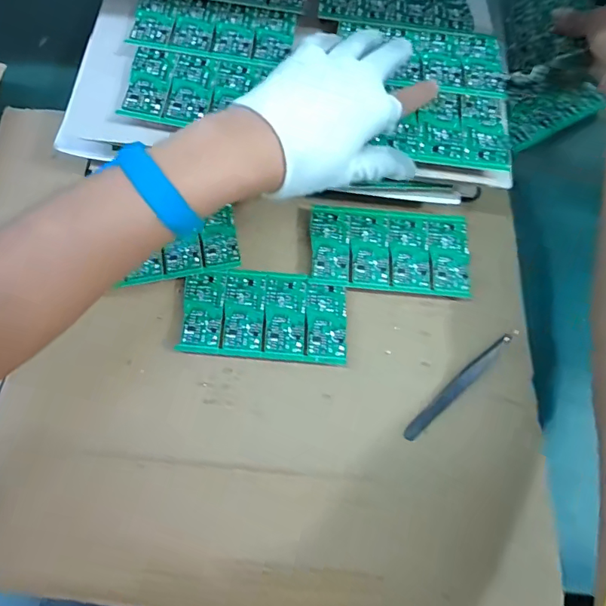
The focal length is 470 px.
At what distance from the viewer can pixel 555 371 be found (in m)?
0.433

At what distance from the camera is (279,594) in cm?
36.4

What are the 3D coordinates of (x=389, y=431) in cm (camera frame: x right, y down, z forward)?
(6.5, 9.6, 40.1)

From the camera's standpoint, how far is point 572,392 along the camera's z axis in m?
0.421

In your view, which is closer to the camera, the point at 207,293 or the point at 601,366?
the point at 601,366

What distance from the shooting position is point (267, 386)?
0.400 m

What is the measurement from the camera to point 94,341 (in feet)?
1.268

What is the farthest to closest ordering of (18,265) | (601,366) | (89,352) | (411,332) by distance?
(411,332) > (89,352) > (601,366) > (18,265)

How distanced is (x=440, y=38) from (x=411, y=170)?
0.139 meters

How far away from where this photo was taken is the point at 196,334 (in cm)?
38.4

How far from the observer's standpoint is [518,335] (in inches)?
15.93

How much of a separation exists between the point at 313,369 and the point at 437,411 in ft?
0.333

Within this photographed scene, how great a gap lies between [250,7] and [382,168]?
19.0cm

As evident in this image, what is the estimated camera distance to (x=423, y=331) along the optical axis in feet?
1.398

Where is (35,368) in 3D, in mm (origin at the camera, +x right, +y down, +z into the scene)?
(-217, 50, 366)

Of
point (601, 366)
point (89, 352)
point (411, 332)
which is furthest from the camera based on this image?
point (411, 332)

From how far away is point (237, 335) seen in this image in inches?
15.25

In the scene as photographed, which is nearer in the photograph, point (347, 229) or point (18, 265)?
point (18, 265)

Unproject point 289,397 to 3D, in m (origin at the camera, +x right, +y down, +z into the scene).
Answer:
(-0.015, 0.072, 0.399)

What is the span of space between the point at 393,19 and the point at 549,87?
206 mm

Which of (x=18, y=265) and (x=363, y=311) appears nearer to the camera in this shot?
(x=18, y=265)

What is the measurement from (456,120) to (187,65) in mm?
220

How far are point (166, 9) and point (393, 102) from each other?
212 millimetres
